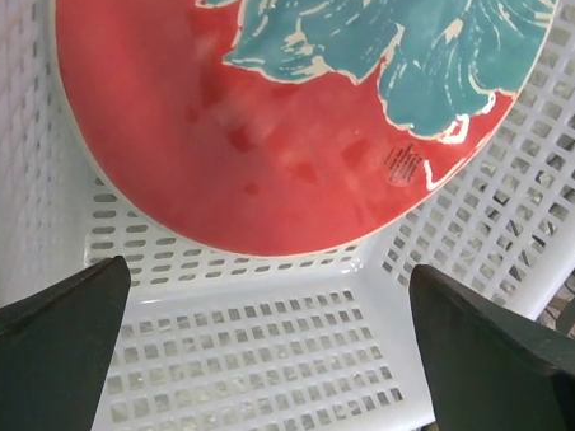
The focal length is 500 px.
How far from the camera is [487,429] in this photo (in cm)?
9.0

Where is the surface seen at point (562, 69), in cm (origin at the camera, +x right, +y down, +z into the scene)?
(13.1, -6.9, 23.3)

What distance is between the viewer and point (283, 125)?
0.22 meters

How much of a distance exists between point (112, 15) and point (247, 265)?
0.17 meters

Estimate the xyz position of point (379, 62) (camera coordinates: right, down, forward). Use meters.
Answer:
(0.041, -0.068, 0.221)

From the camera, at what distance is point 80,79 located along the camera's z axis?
15.7cm

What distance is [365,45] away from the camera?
21.3 centimetres

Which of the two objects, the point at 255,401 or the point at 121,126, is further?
the point at 255,401

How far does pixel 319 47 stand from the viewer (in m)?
0.20

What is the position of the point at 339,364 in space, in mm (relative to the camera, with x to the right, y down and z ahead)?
(31, 88, 297)

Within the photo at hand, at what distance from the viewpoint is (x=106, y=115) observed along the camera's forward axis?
0.17 m

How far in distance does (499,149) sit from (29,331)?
0.24 metres

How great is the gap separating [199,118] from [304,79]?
49mm

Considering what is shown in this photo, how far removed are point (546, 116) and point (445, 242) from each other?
9.2cm

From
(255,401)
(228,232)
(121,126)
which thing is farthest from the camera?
(255,401)

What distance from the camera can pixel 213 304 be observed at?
288mm

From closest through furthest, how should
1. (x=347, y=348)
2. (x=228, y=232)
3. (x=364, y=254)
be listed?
(x=228, y=232)
(x=347, y=348)
(x=364, y=254)

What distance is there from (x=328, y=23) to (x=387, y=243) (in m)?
0.17

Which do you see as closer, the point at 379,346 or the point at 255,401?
the point at 255,401

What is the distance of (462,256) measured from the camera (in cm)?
29.2

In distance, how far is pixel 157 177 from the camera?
0.19m

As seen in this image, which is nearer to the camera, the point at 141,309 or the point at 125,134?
the point at 125,134

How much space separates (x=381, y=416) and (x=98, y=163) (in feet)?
0.69
